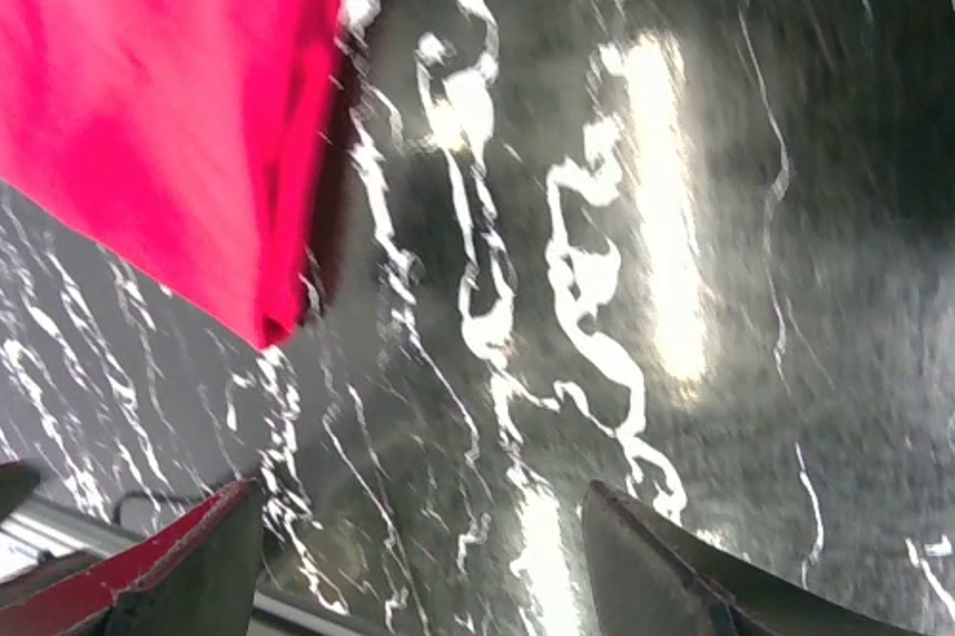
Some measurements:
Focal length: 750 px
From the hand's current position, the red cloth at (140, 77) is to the left.
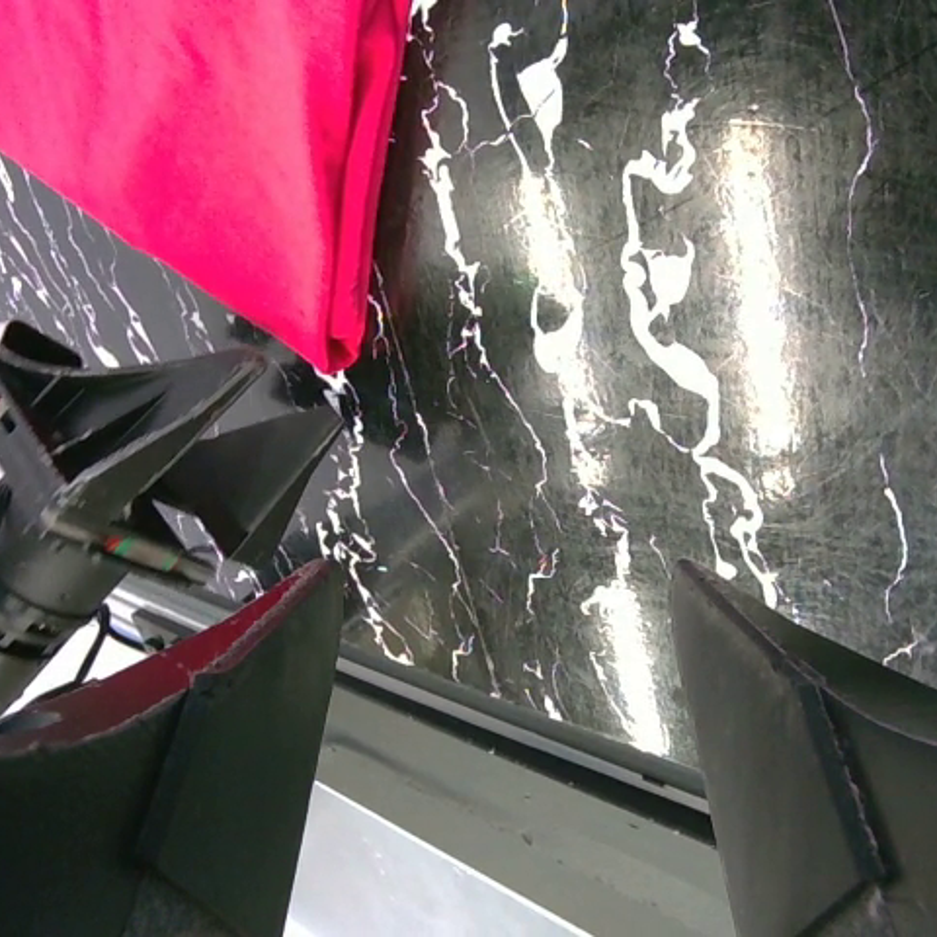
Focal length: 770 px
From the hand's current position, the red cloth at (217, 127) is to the left.
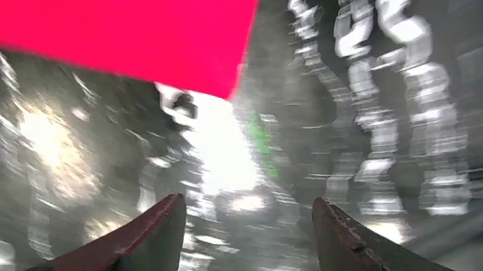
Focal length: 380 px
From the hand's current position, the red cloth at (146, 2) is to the left.
